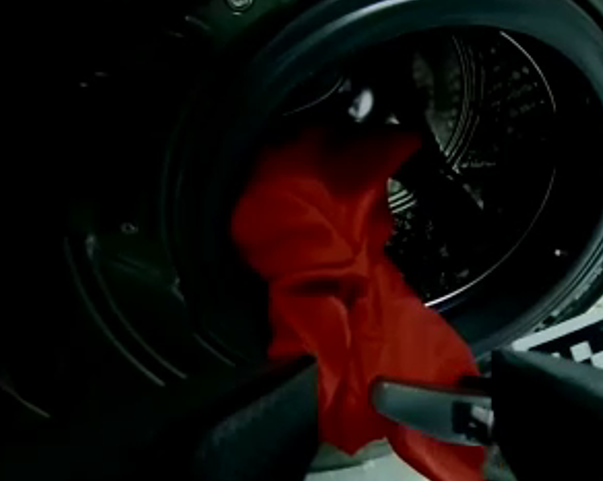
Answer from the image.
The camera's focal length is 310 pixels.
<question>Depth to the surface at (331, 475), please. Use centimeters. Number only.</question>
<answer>47.2</answer>
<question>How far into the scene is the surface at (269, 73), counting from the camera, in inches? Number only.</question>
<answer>5.0</answer>
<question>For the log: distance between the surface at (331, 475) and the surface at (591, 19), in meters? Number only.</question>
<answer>0.654</answer>
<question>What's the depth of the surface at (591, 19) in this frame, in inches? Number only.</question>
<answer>3.7</answer>
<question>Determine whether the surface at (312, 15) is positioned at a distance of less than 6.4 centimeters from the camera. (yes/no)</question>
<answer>no</answer>
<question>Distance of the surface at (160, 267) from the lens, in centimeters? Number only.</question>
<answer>19.3</answer>
